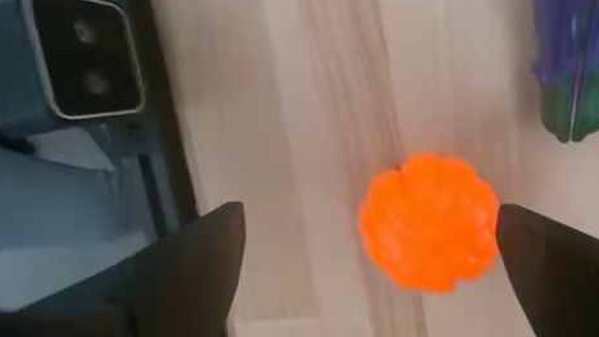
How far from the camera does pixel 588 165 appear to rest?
5.90 inches

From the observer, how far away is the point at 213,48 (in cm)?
17.9

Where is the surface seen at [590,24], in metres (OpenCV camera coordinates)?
(0.089, -0.044, 0.116)

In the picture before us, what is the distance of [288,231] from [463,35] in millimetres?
110

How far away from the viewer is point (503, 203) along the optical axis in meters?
0.161

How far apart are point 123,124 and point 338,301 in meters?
0.122

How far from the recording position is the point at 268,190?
0.187 m

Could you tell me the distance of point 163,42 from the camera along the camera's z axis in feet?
0.606

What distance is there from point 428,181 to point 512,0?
7.5 centimetres

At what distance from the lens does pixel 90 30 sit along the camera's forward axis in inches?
6.04

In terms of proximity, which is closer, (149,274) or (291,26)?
(149,274)

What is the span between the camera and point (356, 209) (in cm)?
17.8

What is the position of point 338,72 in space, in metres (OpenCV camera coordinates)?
(0.016, -0.039, 0.167)

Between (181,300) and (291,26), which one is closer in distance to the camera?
(181,300)

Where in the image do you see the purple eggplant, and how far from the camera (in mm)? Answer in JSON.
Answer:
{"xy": [588, 22], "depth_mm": 116}

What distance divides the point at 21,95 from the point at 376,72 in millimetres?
122

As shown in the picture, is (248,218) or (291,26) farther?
(291,26)

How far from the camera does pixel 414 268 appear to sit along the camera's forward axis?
139mm
